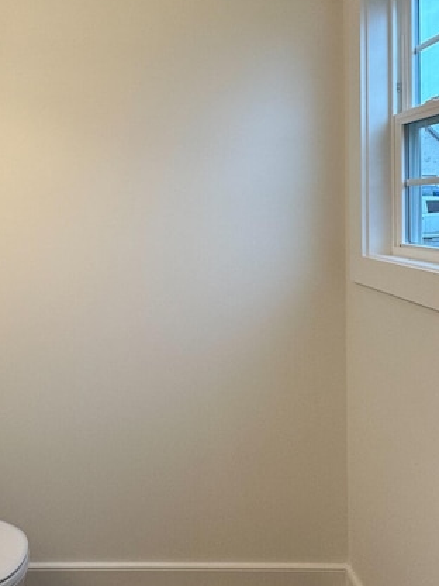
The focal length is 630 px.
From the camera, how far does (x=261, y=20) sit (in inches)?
81.7

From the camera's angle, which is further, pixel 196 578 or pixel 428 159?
pixel 196 578

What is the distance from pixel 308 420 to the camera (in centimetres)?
219

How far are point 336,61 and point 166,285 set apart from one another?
3.09 ft

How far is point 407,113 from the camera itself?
184 cm

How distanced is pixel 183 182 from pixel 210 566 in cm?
130

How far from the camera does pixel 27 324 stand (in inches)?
81.8

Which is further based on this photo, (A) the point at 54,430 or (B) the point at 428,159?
(A) the point at 54,430

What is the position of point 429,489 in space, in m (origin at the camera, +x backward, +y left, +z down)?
(-1.58, -0.50, 0.47)

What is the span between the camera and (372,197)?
198cm

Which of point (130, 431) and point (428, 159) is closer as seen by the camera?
point (428, 159)

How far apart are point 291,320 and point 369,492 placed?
58 centimetres

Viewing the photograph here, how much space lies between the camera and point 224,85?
208 centimetres

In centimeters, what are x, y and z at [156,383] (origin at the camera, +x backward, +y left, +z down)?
(-213, 22, 30)

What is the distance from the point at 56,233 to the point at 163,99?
573mm

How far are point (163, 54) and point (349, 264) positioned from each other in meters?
0.93

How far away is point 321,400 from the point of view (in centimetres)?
219

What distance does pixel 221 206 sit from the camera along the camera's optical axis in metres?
2.11

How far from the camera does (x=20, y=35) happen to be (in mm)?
2001

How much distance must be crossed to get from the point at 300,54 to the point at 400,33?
33cm

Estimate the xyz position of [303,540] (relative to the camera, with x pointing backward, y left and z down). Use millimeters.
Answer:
(-2211, -276, 835)
